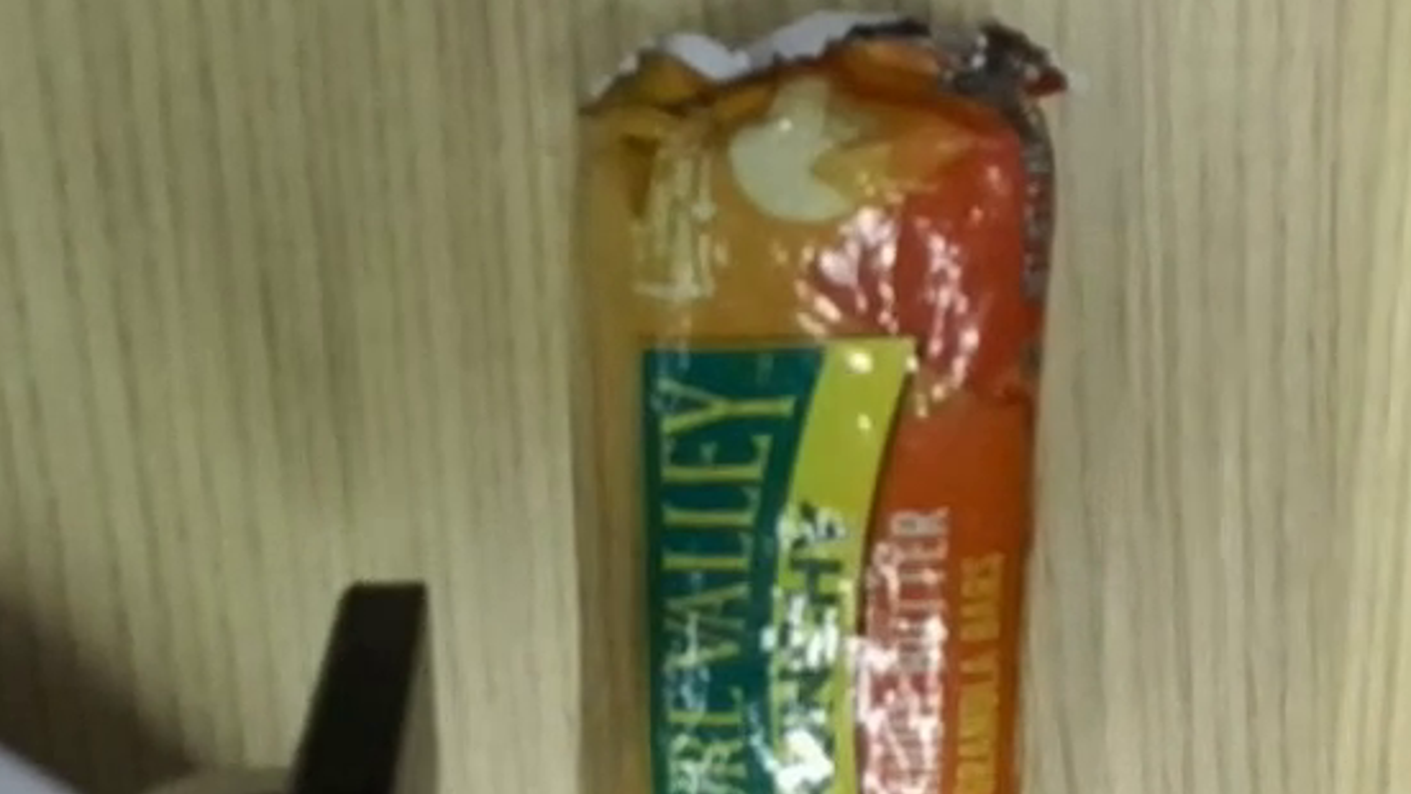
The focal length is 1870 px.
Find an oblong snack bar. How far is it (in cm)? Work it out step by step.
Position in the image: (813, 165)
Edge pixels: (586, 532), (1026, 555)
Size in pixels = sqrt((1026 - 586)**2 + (555 - 532)**2) = 441 px
Physical size ~ 4.1 cm
Depth = focal length * physical size / size in pixels = 1870 * 4.1 / 441 = 17.4 cm
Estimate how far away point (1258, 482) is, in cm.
20.4
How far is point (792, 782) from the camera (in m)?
0.177
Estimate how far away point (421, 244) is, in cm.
18.6
